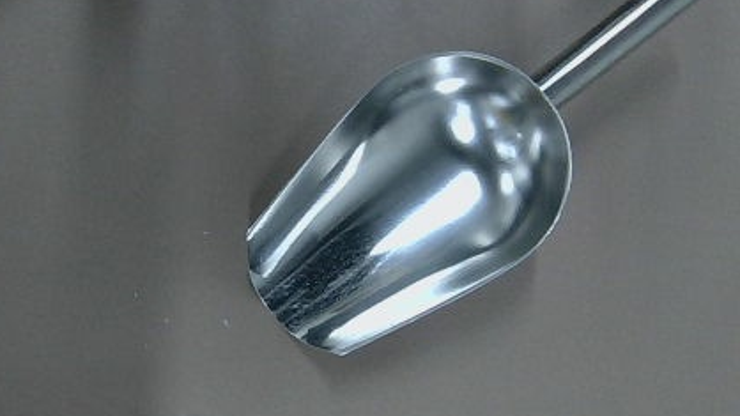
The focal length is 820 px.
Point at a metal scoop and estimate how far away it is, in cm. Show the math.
Position in the image: (434, 188)
Edge pixels: (427, 57), (565, 195)
Span in the image = √((565 − 427)² + (195 − 57)²) = 195 px
Real span ≈ 8.2 cm
Depth = focal length × real span ÷ span in the image = 820 × 8.2 ÷ 195 = 34.5 cm
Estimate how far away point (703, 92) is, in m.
0.387
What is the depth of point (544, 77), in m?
0.348
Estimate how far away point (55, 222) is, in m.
0.384
